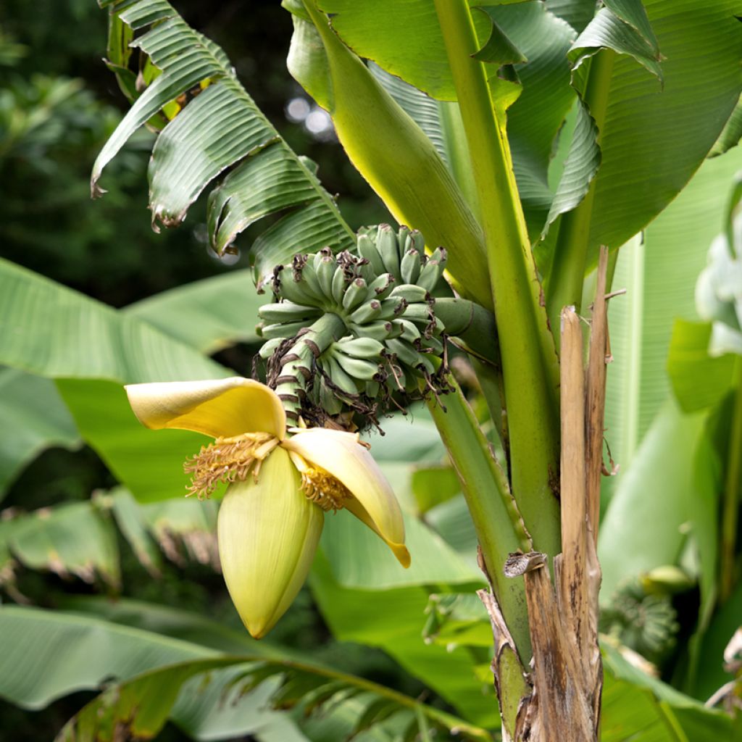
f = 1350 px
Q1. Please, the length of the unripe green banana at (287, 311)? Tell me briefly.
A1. It's about 0.2ft long.

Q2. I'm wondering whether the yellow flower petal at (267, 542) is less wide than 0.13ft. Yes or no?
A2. no

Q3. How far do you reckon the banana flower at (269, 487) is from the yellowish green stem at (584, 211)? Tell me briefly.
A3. I get 2.2ft.

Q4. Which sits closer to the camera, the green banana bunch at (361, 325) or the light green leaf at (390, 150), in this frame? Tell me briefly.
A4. The green banana bunch is closer to the camera.

